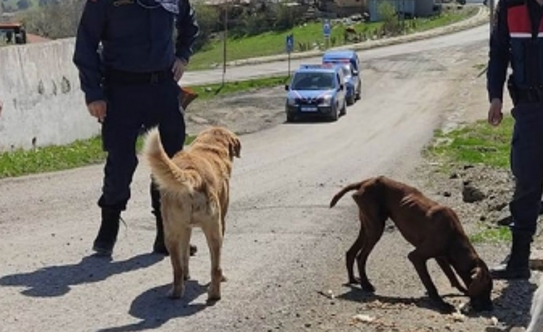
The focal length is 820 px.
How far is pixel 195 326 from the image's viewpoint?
5110 millimetres

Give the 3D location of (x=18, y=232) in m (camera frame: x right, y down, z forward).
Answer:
(-2.39, 0.63, 8.24)

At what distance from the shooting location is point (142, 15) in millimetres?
6538

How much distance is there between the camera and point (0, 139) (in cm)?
1640

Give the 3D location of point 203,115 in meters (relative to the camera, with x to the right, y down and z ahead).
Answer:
(-2.41, -1.85, 30.11)

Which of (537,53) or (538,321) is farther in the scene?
(537,53)

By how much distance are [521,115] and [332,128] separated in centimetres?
2051

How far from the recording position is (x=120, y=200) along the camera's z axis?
6920 millimetres

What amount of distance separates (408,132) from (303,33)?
169ft

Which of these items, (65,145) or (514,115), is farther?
(65,145)

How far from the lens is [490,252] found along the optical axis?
7885 mm

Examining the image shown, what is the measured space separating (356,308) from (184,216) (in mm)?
1354

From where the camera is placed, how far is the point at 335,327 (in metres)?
5.18

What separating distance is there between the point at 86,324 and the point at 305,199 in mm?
6142

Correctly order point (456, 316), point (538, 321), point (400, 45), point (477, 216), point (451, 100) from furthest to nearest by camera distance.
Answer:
point (400, 45)
point (451, 100)
point (477, 216)
point (456, 316)
point (538, 321)

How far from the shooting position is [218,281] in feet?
18.5

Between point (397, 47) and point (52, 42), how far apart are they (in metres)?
44.5

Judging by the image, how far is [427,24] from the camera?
7525 centimetres

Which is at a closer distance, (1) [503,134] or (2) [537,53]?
(2) [537,53]

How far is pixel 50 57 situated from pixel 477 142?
9.99m

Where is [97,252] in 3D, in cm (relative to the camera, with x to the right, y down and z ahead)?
(-141, 70, 700)

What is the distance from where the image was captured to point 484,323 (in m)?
5.57

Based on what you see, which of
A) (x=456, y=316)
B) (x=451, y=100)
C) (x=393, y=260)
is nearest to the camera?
(x=456, y=316)
